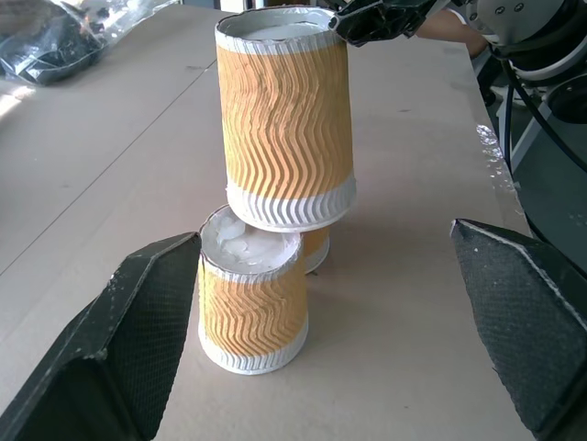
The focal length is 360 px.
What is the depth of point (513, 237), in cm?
7.8
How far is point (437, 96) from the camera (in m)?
0.49
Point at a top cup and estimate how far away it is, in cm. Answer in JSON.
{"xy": [282, 62], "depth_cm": 13.4}
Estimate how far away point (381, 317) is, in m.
0.24
